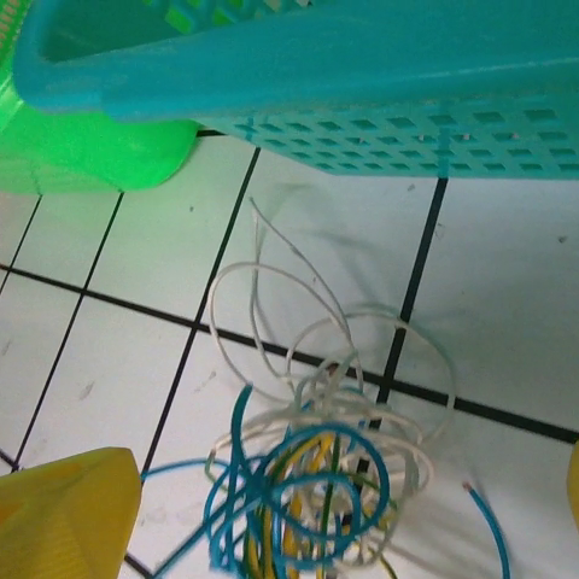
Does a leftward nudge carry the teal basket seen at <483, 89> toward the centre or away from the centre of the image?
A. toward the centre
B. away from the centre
A
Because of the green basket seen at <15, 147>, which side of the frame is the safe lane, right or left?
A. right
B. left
A
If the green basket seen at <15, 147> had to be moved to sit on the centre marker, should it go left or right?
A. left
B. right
B
